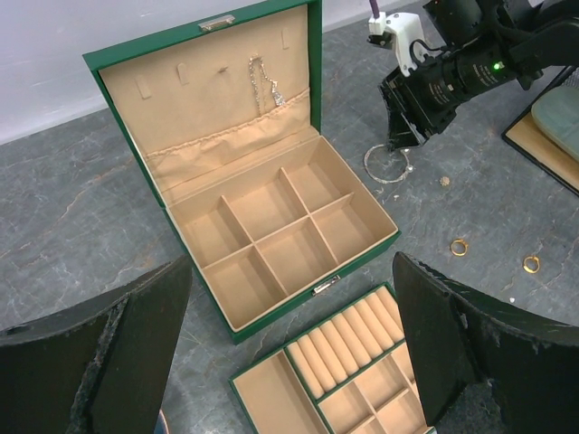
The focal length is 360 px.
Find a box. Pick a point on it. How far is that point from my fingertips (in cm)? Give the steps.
Where the fingertips would meet: at (290, 262), depth ≈ 14.9 cm
Box: at (274, 219), depth ≈ 47.7 cm
Forward = object depth - fingertip depth = 47.7 - 14.9 = 32.8 cm
Right of the fingertips ≈ -2.6 cm
Down from the fingertips ≈ -1.7 cm
Distance = √(forward² + right² + down²) = √(32.8² + (-2.6)² + (-1.7)²) = 32.9 cm
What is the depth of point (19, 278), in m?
0.415
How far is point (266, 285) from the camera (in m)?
0.435
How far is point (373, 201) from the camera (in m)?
0.440
